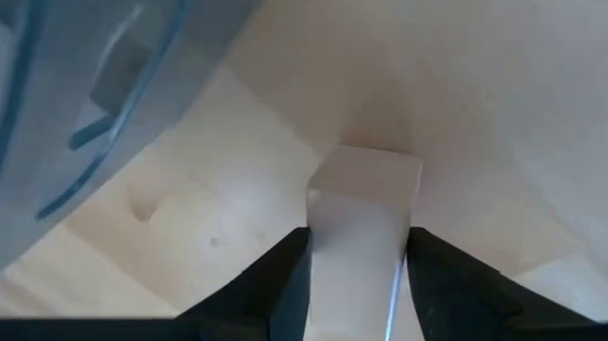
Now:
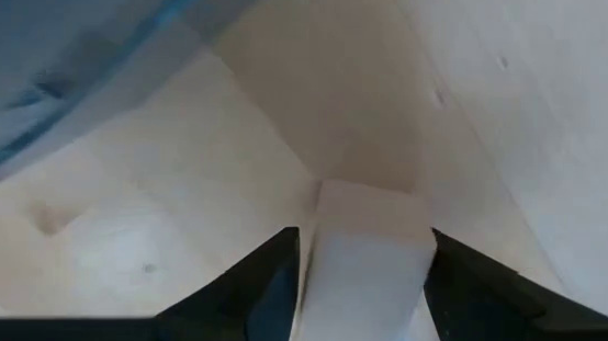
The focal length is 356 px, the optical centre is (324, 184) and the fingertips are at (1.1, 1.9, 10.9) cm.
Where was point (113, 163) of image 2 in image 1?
[175, 162]
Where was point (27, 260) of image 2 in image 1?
[133, 240]
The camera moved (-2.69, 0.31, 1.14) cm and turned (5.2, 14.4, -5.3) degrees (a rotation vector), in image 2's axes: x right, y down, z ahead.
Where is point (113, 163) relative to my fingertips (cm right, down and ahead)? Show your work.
In image 1: (175, 162)
Lens distortion: small
Corrected for the turn = (175, 162) rotated by (-5.2, -14.4, 5.3) degrees = (57, 173)
Disparity in x = 57 - 113 = -56 px
Pixels from centre = 57 - 324 = -267 px
Depth = (focal length · move right - pixels from centre · move ahead) / disparity = (356 · (-2.69) - (-267) · 1.14) / (-56) = (-957.64 - (-304.38)) / (-56) = -653.26 / (-56) = 11.7 cm
Right of the camera = (x - centre x) · depth / focal length = (113 - 324) · 11.7 / 356 = -6.9 cm
Down from the camera = (y - centre y) · depth / focal length = (163 - 184) · 11.7 / 356 = -0.7 cm
Offset = (right, down, depth) - fingertips = (-6.9, -0.7, 11.7) - (1.1, 1.9, 10.9) = (-8.0, -2.6, 0.8) cm
Would the fingertips close on that exact spot? no
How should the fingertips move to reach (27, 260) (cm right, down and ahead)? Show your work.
In image 1: (133, 240)
Lens distortion: small
Corrected for the turn = (133, 240) rotated by (-5.2, -14.4, 5.3) degrees = (-16, 262)
Disparity in x = -16 - 27 = -43 px
Pixels from centre = -16 - 324 = -340 px
Depth = (focal length · move right - pixels from centre · move ahead) / disparity = (356 · (-2.69) - (-340) · 1.14) / (-43) = (-957.64 - (-387.6)) / (-43) = -570.04 / (-43) = 13.3 cm
Right of the camera = (x - centre x) · depth / focal length = (27 - 324) · 13.3 / 356 = -11.1 cm
Down from the camera = (y - centre y) · depth / focal length = (260 - 184) · 13.3 / 356 = 2.8 cm
Offset = (right, down, depth) - fingertips = (-11.1, 2.8, 13.3) - (1.1, 1.9, 10.9) = (-12.2, 0.9, 2.4) cm
Would the fingertips close on that exact spot? no
